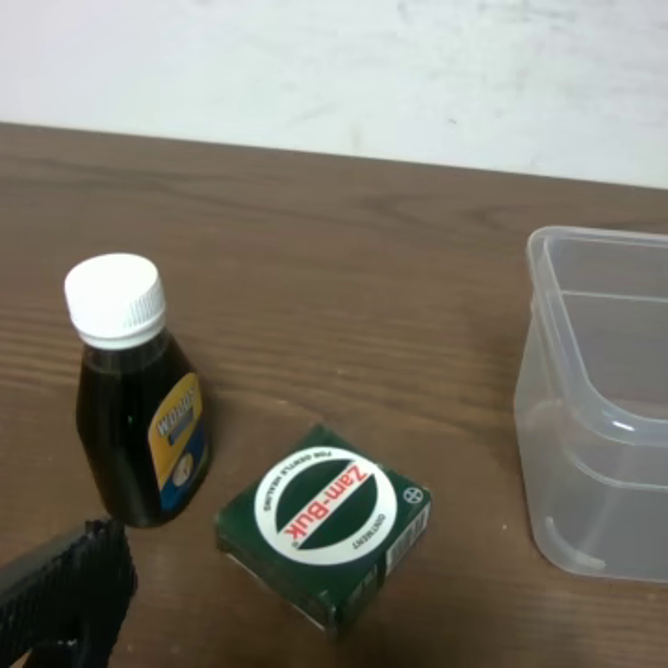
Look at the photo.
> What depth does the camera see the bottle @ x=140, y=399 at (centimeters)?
21.5 cm
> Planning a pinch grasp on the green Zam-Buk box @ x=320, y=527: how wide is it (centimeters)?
6.3 cm
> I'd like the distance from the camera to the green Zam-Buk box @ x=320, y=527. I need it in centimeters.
23.1 cm
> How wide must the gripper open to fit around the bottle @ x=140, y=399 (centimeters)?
4.4 cm
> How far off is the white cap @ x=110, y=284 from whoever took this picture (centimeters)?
20.1 cm
